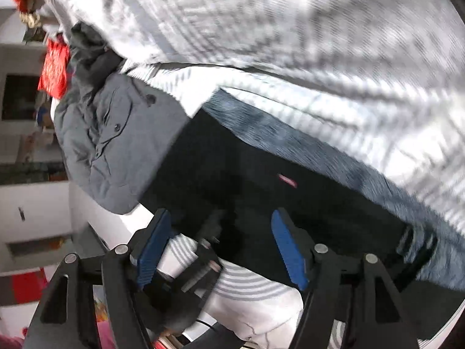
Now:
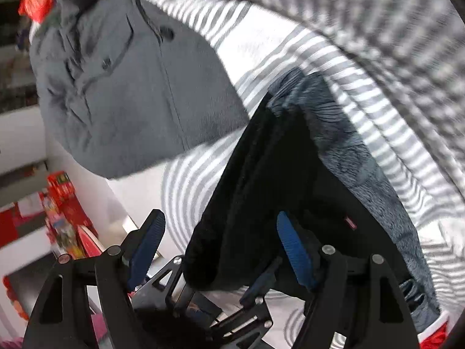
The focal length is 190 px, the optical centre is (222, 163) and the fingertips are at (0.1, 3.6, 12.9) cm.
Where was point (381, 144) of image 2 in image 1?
[286, 111]
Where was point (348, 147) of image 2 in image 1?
[262, 126]
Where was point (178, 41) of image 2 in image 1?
[158, 102]
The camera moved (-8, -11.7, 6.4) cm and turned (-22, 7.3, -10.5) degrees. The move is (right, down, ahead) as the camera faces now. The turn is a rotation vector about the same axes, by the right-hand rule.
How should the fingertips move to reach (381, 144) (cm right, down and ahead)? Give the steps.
In image 1: (286, 111)
Lens distortion: significant, but it mostly cancels in the depth
Without the rotation = (286, 111) rotated by (22, -7.3, 10.5) degrees = (286, 37)
Disparity in y = 37 - 144 = -107 px
Pixels from centre = 37 - 163 = -126 px
Depth = (focal length * move down - pixels from centre * move ahead) / disparity = (190 * (-11.7) - (-126) * 6.4) / (-107) = (-2223 - (-806.4)) / (-107) = -1416.6 / (-107) = 13.2 cm
Right of the camera ~ 15.2 cm
Down from the camera ~ -1.8 cm
Offset = (right, down, depth) - fingertips = (15.2, -1.8, 13.2) - (0.1, 3.6, 12.9) = (15.1, -5.4, 0.3) cm
Would closing now pinch that exact spot? no
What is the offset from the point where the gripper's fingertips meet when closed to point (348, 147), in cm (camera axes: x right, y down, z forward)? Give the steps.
In image 1: (262, 126)
Lens distortion: significant, but it mostly cancels in the depth
Without the rotation = (262, 126) rotated by (22, -7.3, 10.5) degrees = (256, 49)
Disparity in y = 49 - 147 = -98 px
Pixels from centre = 49 - 163 = -114 px
Depth = (focal length * move down - pixels from centre * move ahead) / disparity = (190 * (-11.7) - (-114) * 6.4) / (-98) = (-2223 - (-729.6)) / (-98) = -1493.4 / (-98) = 15.2 cm
Right of the camera ~ 12.0 cm
Down from the camera ~ -1.6 cm
Offset = (right, down, depth) - fingertips = (12.0, -1.6, 15.2) - (0.1, 3.6, 12.9) = (11.9, -5.2, 2.3) cm
Would closing now pinch that exact spot? no
